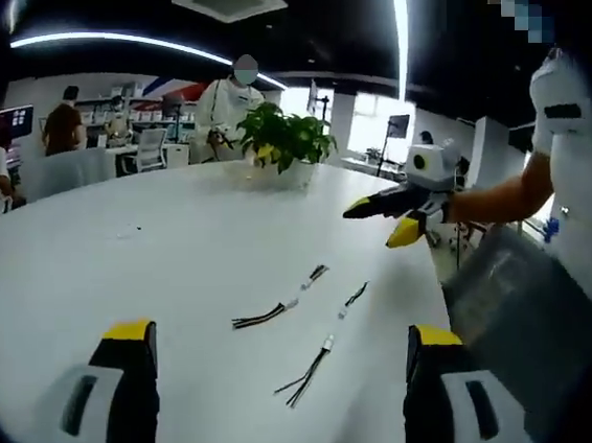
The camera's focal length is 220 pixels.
1. I need to know which of the spot at (207, 52) and the white round tabletop seen at (111, 266) is farther from the camera.
I think the spot at (207, 52).
2. Depth reading at the spot at (432, 167)?
27.1cm from the camera.
3. For my depth test, please say which of the spot at (418, 167) and the spot at (223, 92) is the farther object.
The spot at (223, 92) is further.
4. How far does the spot at (203, 152) lie from the point of view of this shot?
Somewhere near 132.4cm.
5. Compare the spot at (311, 217) with the spot at (202, 80): which one is closer to the camera?
The spot at (311, 217).
6. I want to know how far the spot at (203, 152) is from the white round tabletop seen at (111, 266).
I get 124.6cm.
7. How much is the distance from the spot at (202, 80) to the spot at (418, 167)?
Estimated: 615.6cm.
8. Taking depth into account, what's the distance between the spot at (223, 92) and the spot at (207, 52)?
Estimated: 392.7cm.
